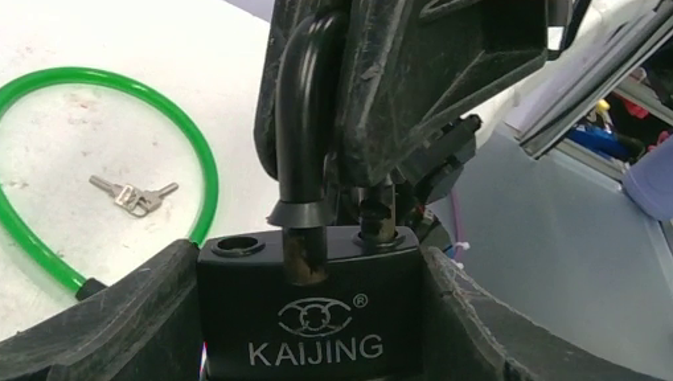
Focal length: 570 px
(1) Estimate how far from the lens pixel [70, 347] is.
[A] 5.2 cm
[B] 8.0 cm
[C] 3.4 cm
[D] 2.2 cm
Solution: [B] 8.0 cm
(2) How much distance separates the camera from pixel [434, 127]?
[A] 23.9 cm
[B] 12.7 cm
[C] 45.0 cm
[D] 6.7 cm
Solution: [B] 12.7 cm
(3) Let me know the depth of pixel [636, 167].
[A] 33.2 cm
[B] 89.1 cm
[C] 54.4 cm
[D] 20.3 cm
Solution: [B] 89.1 cm
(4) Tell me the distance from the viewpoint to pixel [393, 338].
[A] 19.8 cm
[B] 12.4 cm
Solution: [B] 12.4 cm
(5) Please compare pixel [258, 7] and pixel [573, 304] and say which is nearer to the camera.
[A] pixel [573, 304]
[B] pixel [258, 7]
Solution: [A] pixel [573, 304]
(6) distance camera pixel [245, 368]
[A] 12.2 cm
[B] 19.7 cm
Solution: [A] 12.2 cm
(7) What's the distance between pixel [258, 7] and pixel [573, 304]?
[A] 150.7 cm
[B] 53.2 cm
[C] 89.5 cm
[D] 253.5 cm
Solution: [B] 53.2 cm
